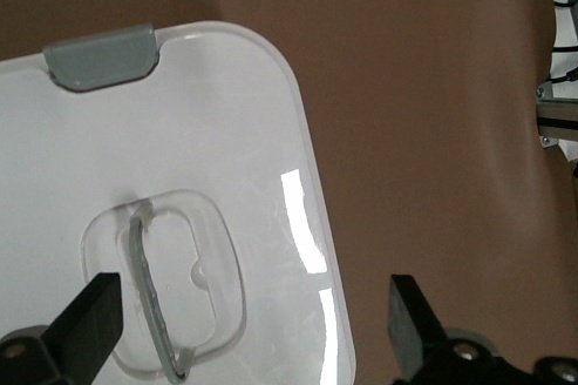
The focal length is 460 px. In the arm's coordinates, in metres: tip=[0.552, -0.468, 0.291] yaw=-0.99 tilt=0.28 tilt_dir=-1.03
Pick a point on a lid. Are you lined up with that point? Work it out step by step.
Lid: pixel (171, 180)
Where the gripper would land: (208, 201)
Error right in the image ≈ -0.023 m
Error up in the image ≈ 0.016 m
Image right, in the arm's axes = (cos(yaw), sin(yaw)) = (cos(-0.99), sin(-0.99)) = (0.549, -0.836)
Image up, in the arm's axes = (-sin(yaw), cos(yaw)) = (0.836, 0.549)
Move = error right · image right + error up · image up = -0.023 · (0.549, -0.836) + 0.016 · (0.836, 0.549) = (0.001, 0.028) m
Goal = tip + move = (0.552, -0.468) + (0.001, 0.028) = (0.553, -0.440) m
Length of the move = √(0.001² + 0.028²) = 0.028 m
Lined up (within 0.02 m)? 0.028 ≥ 0.02, so no
